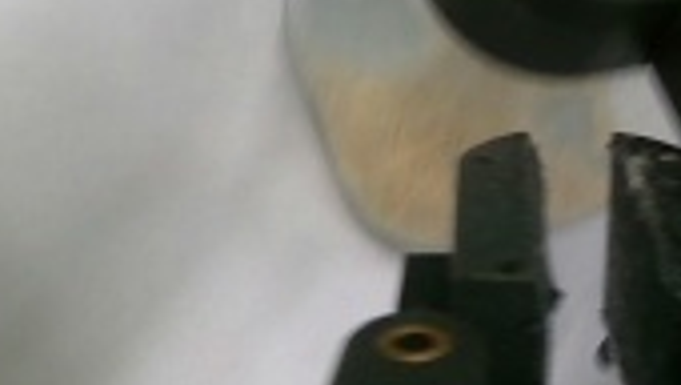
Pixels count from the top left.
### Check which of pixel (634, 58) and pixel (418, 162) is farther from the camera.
pixel (418, 162)

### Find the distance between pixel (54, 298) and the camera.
161 millimetres

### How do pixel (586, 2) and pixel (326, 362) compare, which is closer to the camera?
pixel (586, 2)

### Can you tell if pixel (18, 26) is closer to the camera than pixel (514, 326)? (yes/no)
no

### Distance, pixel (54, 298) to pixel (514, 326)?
105 millimetres

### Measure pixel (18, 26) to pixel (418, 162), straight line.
84 millimetres

